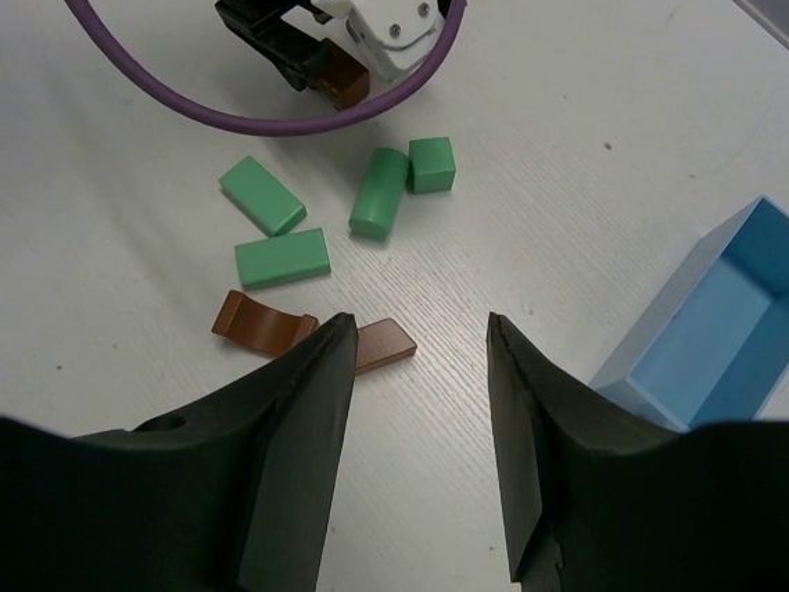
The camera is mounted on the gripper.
To be in the horizontal centre of the wrist-camera image, the small blue box at [710, 350] would need to be nudged to the left.
Side of the gripper the brown block at [257, 327] is on (as seen in the image): left
The sideways direction that takes the gripper toward the green rectangular block at [257, 193] is left.
direction to move the green cube at [433, 162] to reach the green rectangular block at [257, 193], left or right: left
Looking at the image, the small blue box at [710, 350] is positioned relative to the green cube at [433, 162] in this vertical direction: down.
To get to the spot where the green cylinder at [383, 183] is, the small blue box at [710, 350] should go, by the camera's axes, 9.3 in left, 4.7 in up and 0.5 in back.
Looking at the image, the brown block at [257, 327] is positioned relative to the green cylinder in this vertical direction: down.
